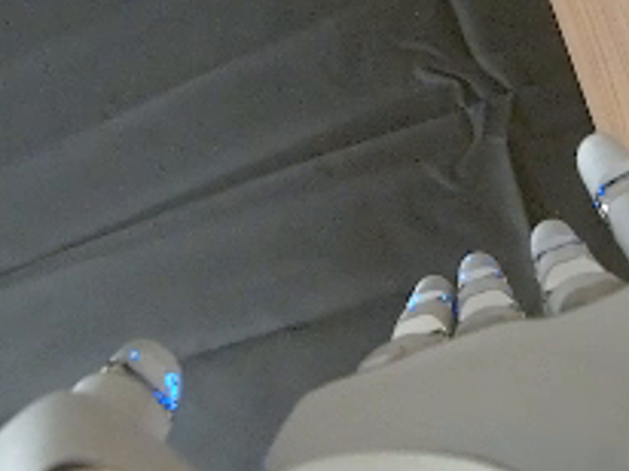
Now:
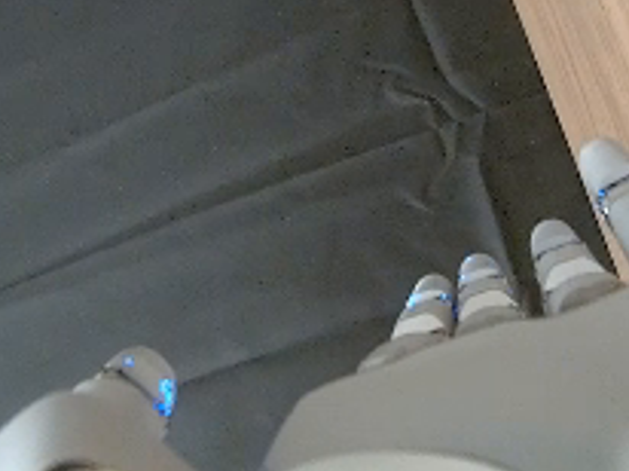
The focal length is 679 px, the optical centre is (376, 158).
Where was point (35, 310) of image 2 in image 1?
[82, 275]
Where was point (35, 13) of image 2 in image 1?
out of view
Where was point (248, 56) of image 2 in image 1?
[283, 34]
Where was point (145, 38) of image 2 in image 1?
[182, 14]
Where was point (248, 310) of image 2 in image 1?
[283, 281]
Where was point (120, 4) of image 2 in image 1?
out of view
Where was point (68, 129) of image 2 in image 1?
[111, 103]
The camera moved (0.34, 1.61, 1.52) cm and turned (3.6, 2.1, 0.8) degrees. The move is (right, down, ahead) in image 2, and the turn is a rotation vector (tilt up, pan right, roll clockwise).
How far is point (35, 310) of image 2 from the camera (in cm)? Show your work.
In image 1: (82, 275)
Lens distortion: small, but non-square pixels can throw off triangulation
Depth ≈ 46.1 cm
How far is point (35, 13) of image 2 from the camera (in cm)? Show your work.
In image 1: out of view, so can't triangulate
Depth ≈ 54.4 cm
